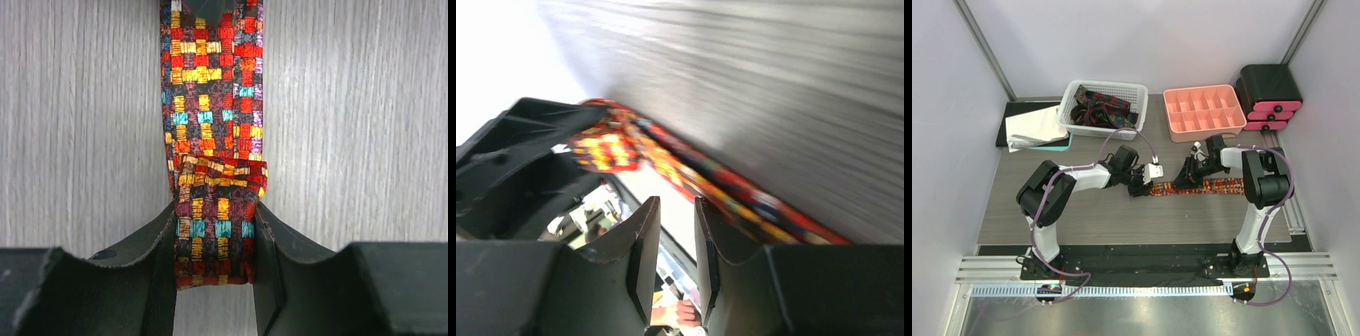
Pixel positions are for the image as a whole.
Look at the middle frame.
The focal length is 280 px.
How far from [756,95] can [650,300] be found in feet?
0.276

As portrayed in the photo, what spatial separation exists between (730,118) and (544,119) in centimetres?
16.3

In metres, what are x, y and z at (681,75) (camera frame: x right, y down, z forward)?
(0.000, -0.037, 0.109)

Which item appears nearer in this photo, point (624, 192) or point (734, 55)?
point (734, 55)

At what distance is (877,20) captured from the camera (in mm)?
46

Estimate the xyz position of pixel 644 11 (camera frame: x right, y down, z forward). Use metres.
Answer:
(-0.014, -0.059, 0.102)

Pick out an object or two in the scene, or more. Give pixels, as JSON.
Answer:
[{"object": "tie", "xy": [736, 189]}]

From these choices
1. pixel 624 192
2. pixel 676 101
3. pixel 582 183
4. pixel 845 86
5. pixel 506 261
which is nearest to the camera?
pixel 506 261

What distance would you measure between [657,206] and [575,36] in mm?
141

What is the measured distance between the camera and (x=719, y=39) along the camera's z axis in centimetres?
8.0

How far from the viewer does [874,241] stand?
78 millimetres

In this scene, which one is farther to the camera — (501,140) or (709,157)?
(501,140)

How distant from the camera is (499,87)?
683mm

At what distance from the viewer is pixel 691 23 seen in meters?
0.086

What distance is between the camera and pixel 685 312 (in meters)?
0.864

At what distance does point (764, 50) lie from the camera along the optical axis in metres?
0.069

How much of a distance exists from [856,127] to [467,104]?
833mm

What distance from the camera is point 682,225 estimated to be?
0.942 ft
